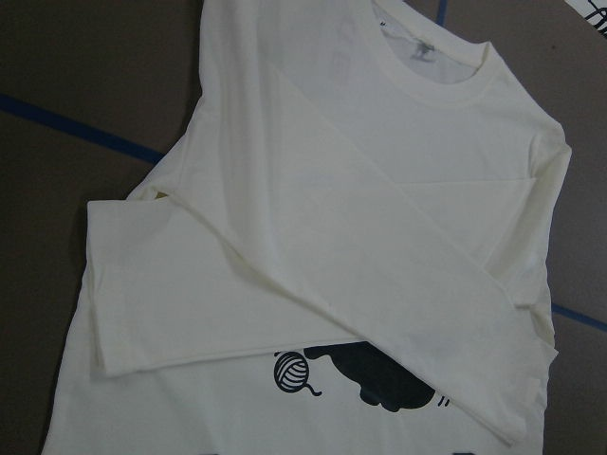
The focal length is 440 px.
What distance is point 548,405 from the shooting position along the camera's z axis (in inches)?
17.31

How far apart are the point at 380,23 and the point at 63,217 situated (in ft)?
0.90

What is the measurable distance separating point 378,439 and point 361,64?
0.950ft

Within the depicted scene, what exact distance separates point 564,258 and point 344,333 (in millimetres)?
284

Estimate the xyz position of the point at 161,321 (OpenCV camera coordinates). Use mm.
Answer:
(-86, 56, 268)

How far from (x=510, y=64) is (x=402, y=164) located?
16.6cm

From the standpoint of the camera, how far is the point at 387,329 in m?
0.34

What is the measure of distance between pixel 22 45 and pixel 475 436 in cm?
44.5

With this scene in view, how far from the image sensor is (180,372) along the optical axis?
0.887ft

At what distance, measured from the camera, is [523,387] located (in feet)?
1.38

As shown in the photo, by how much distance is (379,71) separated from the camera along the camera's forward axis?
349 mm

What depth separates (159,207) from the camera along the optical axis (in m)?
0.27

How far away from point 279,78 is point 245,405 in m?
0.23

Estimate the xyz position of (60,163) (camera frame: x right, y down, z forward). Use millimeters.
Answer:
(-139, -38, 252)

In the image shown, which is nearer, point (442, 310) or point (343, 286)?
point (343, 286)

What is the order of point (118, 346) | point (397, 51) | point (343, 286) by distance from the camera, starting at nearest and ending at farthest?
point (118, 346)
point (343, 286)
point (397, 51)

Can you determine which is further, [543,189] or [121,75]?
[543,189]

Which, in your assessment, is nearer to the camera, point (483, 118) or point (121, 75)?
point (121, 75)

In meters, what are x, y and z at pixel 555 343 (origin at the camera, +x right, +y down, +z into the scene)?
(0.257, 0.116, 0.450)

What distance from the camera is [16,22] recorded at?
0.812 ft

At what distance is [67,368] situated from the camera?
244mm

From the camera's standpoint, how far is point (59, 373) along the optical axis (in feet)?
0.80

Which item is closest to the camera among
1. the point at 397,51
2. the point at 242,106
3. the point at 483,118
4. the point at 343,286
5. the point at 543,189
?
the point at 242,106
